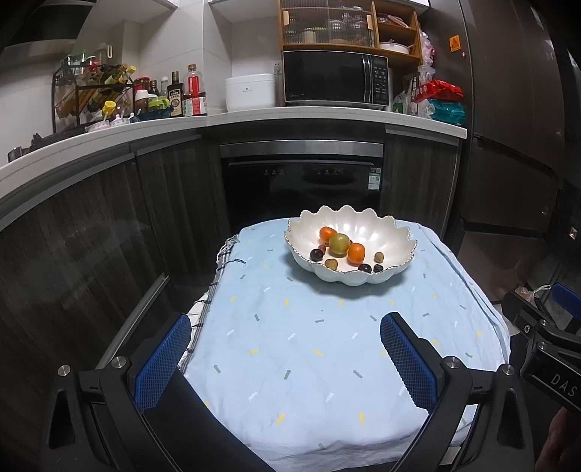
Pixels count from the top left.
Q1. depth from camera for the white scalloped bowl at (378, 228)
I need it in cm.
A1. 54

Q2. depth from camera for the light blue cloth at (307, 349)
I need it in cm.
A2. 29

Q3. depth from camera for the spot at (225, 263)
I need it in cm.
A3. 48

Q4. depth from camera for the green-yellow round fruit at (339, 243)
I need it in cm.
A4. 47

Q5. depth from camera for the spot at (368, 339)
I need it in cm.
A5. 30

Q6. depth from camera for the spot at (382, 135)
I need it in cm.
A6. 68

